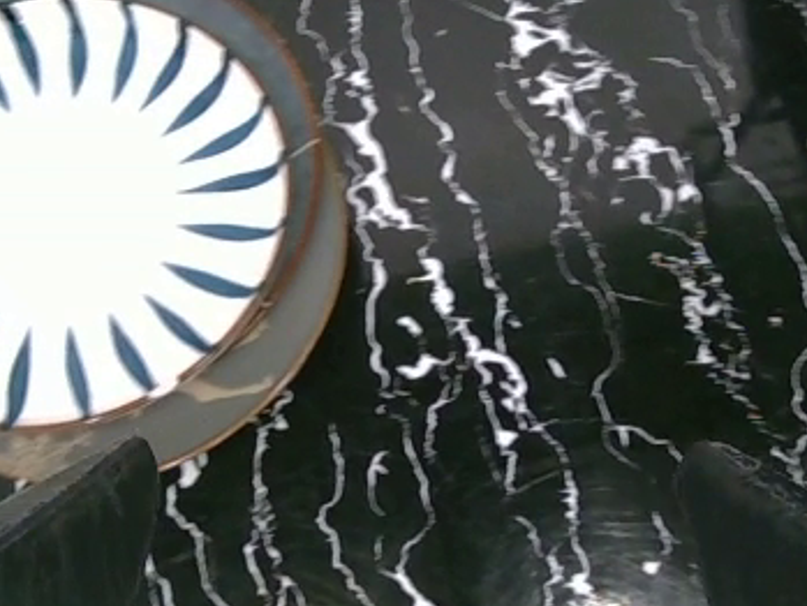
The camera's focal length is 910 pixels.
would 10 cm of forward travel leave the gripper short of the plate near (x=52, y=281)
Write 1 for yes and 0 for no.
1
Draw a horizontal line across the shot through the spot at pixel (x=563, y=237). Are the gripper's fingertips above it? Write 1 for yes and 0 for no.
0.
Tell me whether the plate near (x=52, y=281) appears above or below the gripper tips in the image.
The plate near (x=52, y=281) appears above the gripper tips in the image.
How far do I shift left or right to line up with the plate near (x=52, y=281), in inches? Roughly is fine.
Probably 6 in left.
